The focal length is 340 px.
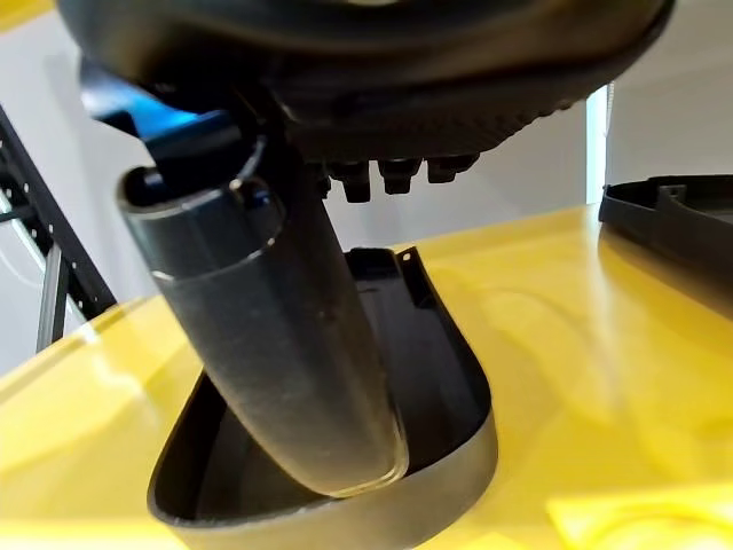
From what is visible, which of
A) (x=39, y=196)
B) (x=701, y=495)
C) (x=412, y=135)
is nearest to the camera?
(x=412, y=135)

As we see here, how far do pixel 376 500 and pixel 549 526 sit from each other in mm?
70

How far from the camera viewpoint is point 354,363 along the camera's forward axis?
0.231 ft

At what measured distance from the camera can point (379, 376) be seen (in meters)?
0.08

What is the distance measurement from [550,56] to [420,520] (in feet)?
0.45

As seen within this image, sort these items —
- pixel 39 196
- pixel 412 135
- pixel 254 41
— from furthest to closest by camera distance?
pixel 39 196 > pixel 412 135 > pixel 254 41

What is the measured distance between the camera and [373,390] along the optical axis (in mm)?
76

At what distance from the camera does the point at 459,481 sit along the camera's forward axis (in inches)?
5.14

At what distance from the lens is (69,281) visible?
21.77 inches

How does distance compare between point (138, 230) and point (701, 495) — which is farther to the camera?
point (701, 495)

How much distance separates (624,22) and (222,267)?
66mm

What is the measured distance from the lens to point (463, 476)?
131 millimetres

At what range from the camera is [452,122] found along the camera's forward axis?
64 mm

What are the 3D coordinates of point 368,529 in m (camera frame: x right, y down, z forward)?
(0.001, 0.083, 0.116)

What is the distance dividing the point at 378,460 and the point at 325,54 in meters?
0.08

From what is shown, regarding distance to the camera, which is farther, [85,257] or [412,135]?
[85,257]

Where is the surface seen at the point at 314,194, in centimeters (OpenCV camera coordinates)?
(-1.0, -1.7, 6.7)

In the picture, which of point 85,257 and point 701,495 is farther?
point 85,257

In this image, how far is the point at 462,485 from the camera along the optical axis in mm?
132

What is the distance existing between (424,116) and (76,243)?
2.329 feet

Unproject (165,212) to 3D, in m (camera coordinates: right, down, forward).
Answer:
(-0.029, -0.010, 0.049)

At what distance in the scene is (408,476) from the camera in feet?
0.38
